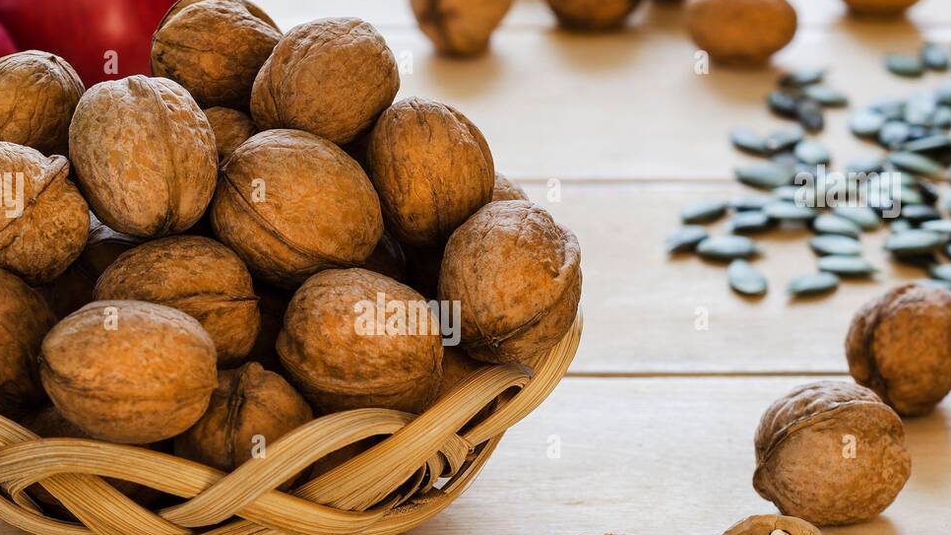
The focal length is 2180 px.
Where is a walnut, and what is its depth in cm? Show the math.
Location: (129, 370)
Edge pixels: (39, 363), (216, 376)
Size in the image = sqrt((216 - 39)**2 + (376 - 363)**2) = 177 px
Actual size ~ 3.9 cm
Distance = focal length * actual size / size in the image = 2180 * 3.9 / 177 = 48.0 cm
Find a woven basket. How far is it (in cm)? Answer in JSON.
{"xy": [208, 498], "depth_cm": 47.7}
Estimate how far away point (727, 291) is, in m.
0.666
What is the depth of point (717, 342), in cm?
63.8
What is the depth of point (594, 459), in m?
0.583
